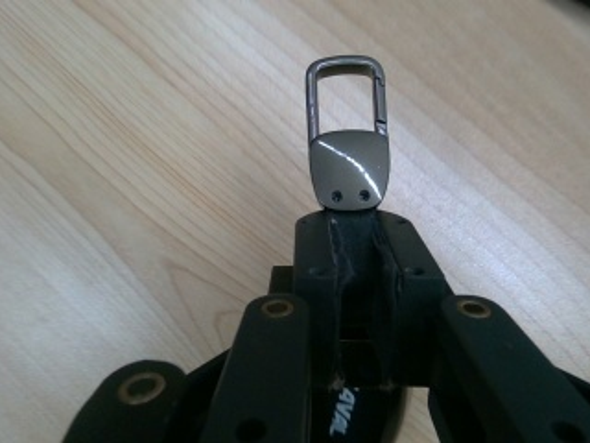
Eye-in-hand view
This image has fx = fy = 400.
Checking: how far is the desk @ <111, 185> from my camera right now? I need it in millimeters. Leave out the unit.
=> 174
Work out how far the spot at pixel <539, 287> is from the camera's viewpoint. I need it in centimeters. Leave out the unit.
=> 16.1
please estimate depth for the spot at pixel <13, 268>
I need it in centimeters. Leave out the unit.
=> 17.2
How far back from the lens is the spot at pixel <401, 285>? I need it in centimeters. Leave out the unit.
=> 7.8
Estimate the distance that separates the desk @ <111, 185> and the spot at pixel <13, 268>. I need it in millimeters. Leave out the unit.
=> 53
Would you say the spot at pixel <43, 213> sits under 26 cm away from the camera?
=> yes
